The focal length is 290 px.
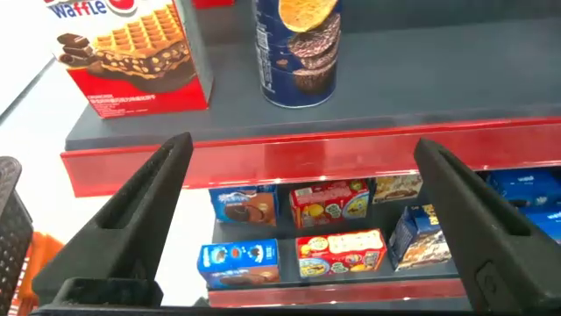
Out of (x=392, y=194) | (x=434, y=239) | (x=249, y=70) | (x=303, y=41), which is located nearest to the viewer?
(x=303, y=41)

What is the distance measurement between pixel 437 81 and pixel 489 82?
0.132ft

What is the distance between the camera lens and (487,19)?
29.7cm

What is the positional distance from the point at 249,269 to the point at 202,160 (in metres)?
0.30

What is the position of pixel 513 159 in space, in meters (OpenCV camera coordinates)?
(0.182, -0.002, 0.221)

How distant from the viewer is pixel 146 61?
20.7 centimetres

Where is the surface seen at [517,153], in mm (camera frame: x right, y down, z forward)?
(183, -7, 218)

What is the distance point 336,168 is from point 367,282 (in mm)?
360

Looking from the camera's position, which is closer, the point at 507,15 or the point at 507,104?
the point at 507,104

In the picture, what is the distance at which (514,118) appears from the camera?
8.31 inches

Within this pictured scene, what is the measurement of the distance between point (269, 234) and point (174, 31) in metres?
0.45

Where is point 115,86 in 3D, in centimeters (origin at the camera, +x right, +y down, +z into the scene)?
(-12.8, -5.8, 22.1)

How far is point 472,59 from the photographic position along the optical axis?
0.839 ft

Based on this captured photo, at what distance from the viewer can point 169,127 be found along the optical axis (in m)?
0.23

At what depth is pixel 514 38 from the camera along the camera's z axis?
272mm

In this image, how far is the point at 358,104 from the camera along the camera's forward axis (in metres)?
0.23

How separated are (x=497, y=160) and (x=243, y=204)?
41.9 cm

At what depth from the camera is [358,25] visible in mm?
309

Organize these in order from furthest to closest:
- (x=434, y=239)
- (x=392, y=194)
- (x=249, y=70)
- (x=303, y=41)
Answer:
(x=392, y=194) > (x=434, y=239) > (x=249, y=70) > (x=303, y=41)

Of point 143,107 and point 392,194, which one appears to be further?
point 392,194

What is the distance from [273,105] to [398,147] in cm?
10.3

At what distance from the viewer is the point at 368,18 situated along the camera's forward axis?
315 millimetres

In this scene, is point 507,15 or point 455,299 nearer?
point 507,15
